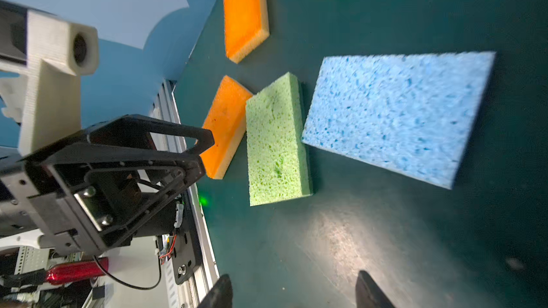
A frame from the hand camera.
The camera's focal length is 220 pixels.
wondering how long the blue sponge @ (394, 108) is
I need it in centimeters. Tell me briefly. Roughly 12.2 centimeters.
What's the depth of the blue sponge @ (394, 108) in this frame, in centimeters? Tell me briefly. That's 15.5 centimeters.
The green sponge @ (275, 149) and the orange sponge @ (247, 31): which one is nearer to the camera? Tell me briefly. The green sponge is closer.
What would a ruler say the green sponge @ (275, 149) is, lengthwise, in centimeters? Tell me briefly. Best guess, 11.7 centimeters.
